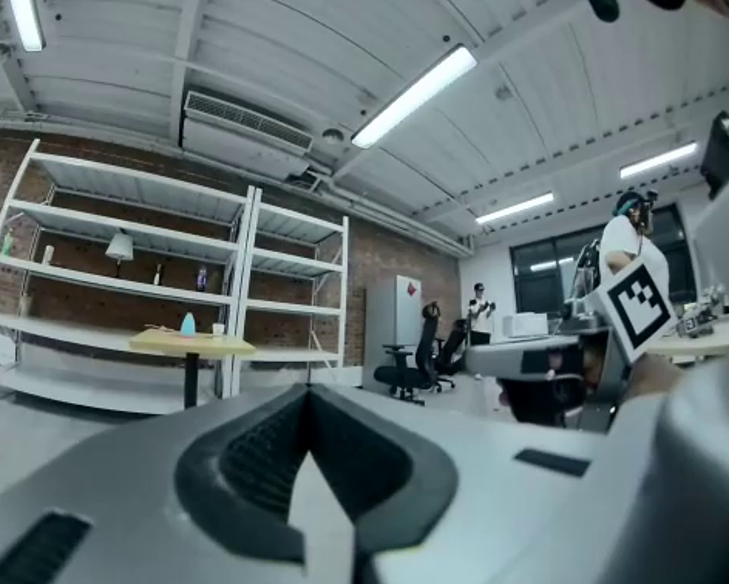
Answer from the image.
1. Nearer to camera: the spot at <128, 373>, or the spot at <244, 162>?
the spot at <128, 373>
2. How far is it from the spot at <128, 252> over to the spot at <244, 162>? A rough figure will do.
1.5 m
3. Measure how far the spot at <104, 234> and the spot at <111, 255> are from each other. A rough figure will do.
0.3 m
4. Give me the range from the camera to the spot at <318, 121>. A rough figure will do.
2.0 m
5. How far away from the viewer does the spot at <128, 252> sit? A rough figure will do.
1.1 m
6. So how far away from us is the spot at <104, 234> in this picture? A rough figure will do.
1.1 m
